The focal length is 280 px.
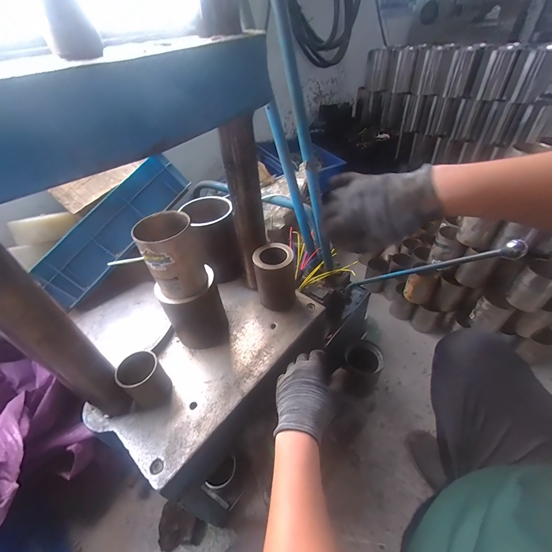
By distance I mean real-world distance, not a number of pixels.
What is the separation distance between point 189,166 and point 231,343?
0.618 meters

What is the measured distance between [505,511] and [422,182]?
344 mm

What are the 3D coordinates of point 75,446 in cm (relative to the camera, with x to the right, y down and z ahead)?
(-50.0, 42.7, 70.3)

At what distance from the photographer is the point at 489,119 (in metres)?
1.185

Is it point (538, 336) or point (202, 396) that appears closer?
point (202, 396)

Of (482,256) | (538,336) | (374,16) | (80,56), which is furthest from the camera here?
(374,16)

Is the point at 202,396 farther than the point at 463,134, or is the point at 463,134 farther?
the point at 463,134

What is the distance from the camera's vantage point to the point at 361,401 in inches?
35.99

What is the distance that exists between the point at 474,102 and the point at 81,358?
5.359 ft

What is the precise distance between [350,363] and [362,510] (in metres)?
0.369

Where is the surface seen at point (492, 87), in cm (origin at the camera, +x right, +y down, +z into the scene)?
(89.1, -77.9, 116.0)

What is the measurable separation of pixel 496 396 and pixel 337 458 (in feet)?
1.635

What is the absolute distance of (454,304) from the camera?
0.974 m

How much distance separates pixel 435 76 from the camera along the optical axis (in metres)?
1.265

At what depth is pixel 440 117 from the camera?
1324 mm

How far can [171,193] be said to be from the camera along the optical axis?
0.763 meters

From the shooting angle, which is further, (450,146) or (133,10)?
(450,146)

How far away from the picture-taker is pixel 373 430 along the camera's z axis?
859 mm

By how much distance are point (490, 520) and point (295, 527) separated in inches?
7.79

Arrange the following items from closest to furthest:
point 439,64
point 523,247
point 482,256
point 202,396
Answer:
point 523,247 → point 482,256 → point 202,396 → point 439,64

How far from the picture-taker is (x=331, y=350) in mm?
1011

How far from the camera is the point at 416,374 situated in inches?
37.91

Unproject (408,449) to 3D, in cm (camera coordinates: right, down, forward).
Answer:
(37.6, 49.2, 79.6)
